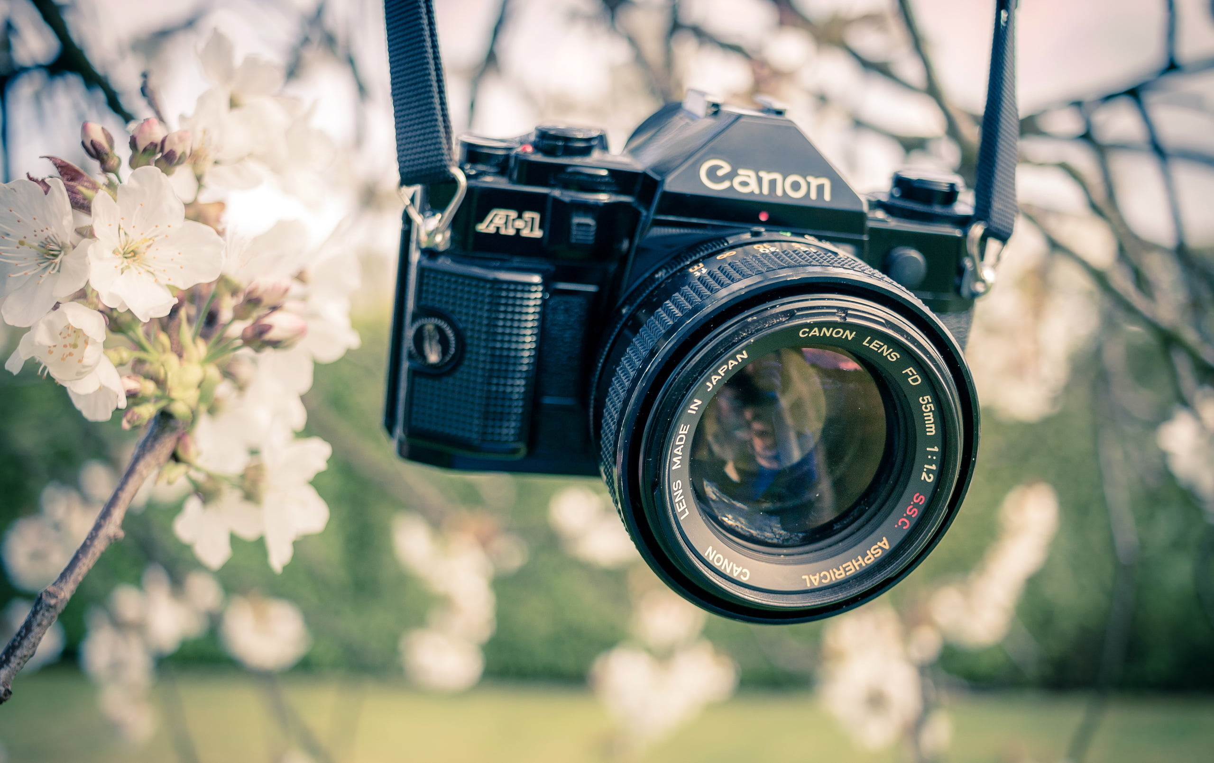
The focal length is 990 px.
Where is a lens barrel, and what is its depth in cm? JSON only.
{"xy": [781, 426], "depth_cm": 21.2}
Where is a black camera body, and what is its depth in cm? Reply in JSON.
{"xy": [603, 251], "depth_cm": 23.2}
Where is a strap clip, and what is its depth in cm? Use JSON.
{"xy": [435, 220], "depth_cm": 22.1}
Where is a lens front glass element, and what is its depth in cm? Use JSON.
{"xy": [789, 444], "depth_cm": 21.3}
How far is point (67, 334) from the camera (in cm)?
16.1
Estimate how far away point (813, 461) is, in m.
0.214
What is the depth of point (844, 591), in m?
0.201
